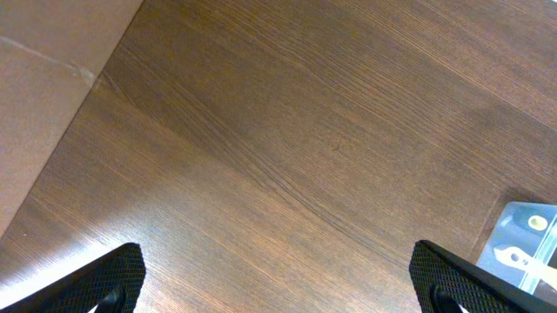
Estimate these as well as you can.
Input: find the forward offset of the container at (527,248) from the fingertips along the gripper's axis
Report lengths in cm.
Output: Roughly 21.1 cm ahead of the tips.
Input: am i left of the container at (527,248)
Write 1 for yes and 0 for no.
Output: 1
